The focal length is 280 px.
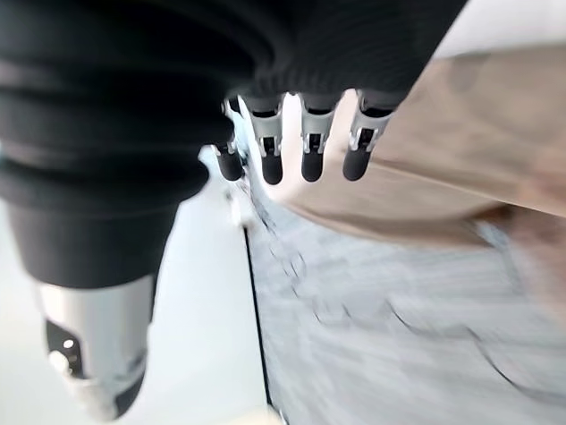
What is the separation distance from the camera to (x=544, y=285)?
545mm

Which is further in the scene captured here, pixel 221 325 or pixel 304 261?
pixel 221 325

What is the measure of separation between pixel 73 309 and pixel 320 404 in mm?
1484

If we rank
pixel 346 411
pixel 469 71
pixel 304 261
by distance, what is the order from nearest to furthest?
1. pixel 469 71
2. pixel 346 411
3. pixel 304 261

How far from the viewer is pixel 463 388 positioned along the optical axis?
685 millimetres

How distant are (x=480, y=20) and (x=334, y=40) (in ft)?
0.505

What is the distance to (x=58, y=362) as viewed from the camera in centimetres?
6.9

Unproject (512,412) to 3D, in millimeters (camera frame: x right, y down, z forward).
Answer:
(481, 418, 588)

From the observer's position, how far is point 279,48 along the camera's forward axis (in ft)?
0.225

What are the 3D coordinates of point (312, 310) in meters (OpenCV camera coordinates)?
(0.138, 0.462, 1.310)

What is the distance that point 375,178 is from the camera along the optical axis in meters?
0.340

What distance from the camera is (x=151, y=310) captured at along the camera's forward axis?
0.258 feet

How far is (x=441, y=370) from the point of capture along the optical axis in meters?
0.737

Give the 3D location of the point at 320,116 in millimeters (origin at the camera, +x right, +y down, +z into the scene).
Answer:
(17, -43, 132)

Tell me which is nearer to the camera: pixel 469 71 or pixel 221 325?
pixel 469 71

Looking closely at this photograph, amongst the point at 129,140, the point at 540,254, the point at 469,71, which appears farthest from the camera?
the point at 540,254

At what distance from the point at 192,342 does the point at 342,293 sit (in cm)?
114.9

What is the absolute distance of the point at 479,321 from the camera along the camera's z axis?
0.652m

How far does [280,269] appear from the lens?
1.639m

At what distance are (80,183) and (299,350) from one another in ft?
5.114

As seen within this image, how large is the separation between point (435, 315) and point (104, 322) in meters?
0.850

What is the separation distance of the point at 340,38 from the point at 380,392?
1112mm

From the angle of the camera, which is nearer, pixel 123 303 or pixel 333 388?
pixel 123 303
